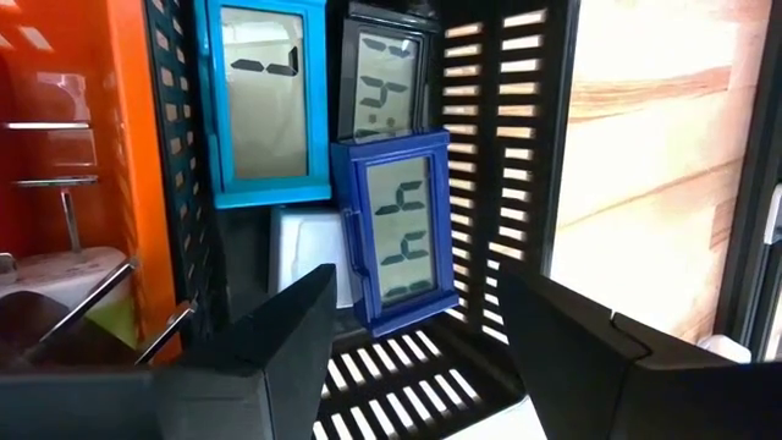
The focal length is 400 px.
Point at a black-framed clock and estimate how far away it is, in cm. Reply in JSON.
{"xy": [380, 75], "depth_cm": 13.4}
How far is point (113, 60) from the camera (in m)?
0.065
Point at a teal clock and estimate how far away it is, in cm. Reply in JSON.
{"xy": [265, 100], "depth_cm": 11.5}
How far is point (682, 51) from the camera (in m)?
0.238
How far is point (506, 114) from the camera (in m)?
0.133
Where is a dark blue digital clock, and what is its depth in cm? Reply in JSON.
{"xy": [394, 230], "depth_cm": 13.0}
